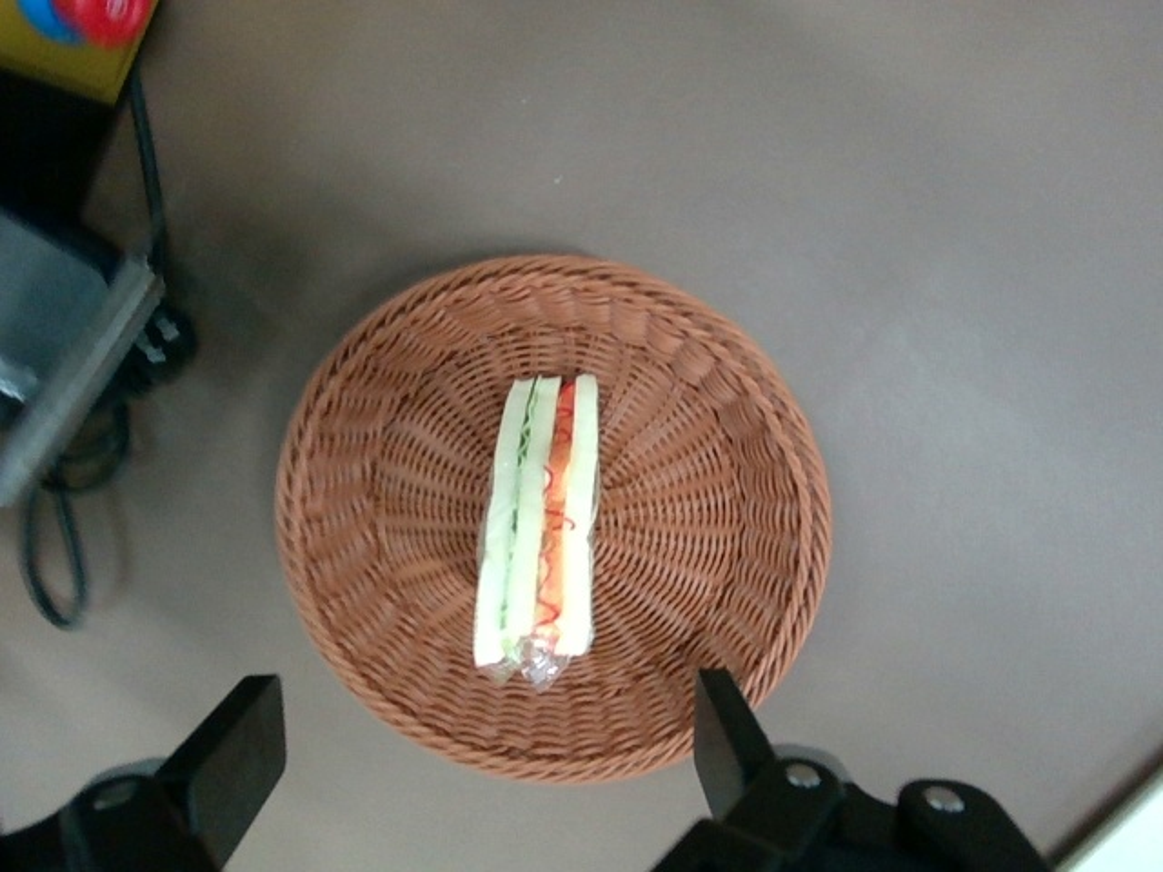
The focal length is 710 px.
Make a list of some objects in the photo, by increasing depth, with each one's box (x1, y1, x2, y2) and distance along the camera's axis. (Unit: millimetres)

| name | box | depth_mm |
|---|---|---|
| wrapped sandwich | [474, 374, 598, 690] | 315 |
| brown wicker basket | [276, 256, 830, 783] | 405 |

